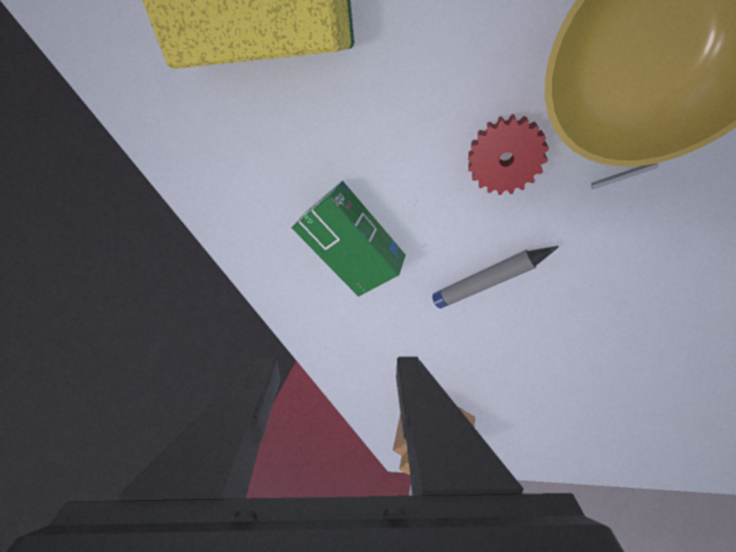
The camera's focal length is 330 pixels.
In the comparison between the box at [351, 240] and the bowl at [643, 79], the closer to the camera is the bowl.
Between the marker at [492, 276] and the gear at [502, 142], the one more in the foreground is the gear.
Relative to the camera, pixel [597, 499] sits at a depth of 46.1 centimeters.
